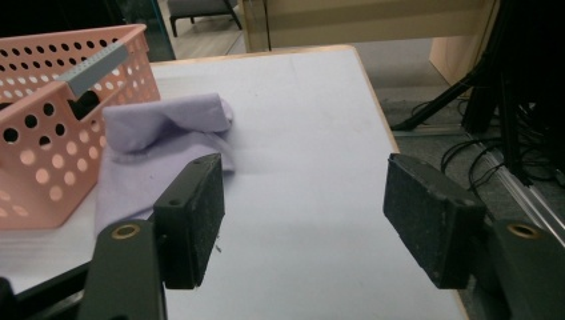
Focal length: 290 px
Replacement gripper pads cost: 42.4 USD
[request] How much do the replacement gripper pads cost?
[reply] The replacement gripper pads cost 42.4 USD.
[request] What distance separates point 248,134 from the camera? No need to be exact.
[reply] about 26 cm
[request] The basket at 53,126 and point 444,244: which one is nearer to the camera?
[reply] point 444,244
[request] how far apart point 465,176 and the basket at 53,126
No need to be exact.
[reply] about 122 cm
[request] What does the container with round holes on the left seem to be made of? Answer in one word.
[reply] Plastic
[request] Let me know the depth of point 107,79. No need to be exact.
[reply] about 33 cm
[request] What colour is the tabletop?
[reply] The tabletop is white.
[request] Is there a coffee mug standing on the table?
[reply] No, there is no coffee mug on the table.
